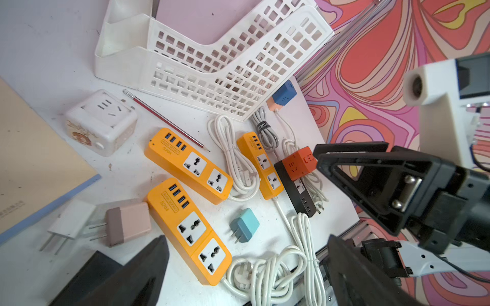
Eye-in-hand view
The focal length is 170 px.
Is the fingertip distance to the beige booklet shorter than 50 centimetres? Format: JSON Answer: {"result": true}
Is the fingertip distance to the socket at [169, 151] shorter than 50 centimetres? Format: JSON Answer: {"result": true}
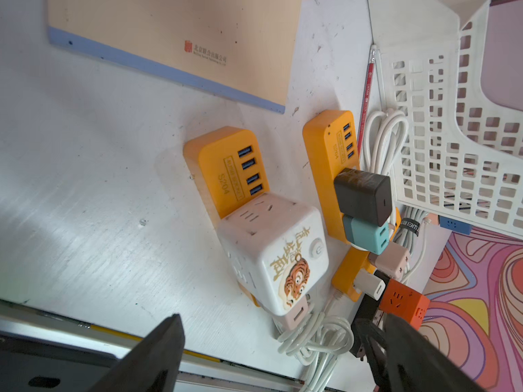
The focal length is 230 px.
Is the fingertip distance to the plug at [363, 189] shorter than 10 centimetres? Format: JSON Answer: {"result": false}
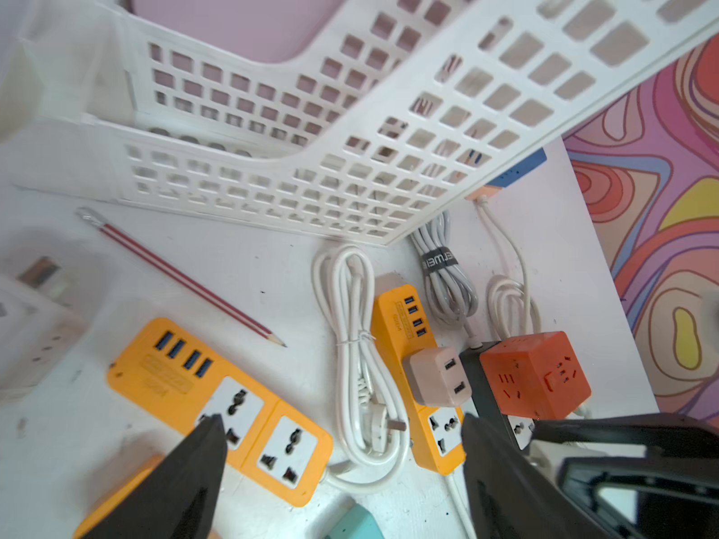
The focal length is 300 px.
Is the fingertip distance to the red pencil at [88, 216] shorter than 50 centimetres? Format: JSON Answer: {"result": true}
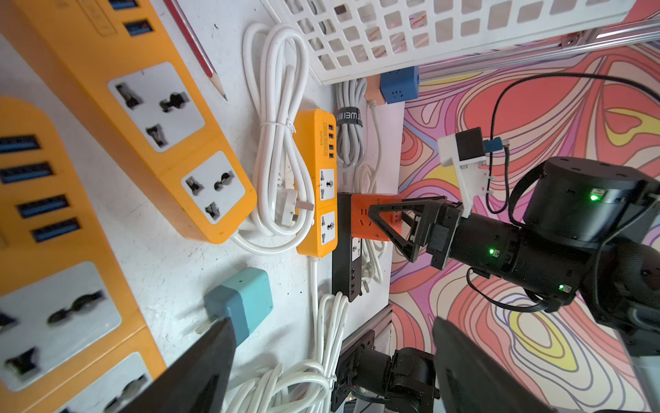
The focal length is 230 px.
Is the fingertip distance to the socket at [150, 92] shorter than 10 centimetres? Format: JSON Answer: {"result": false}
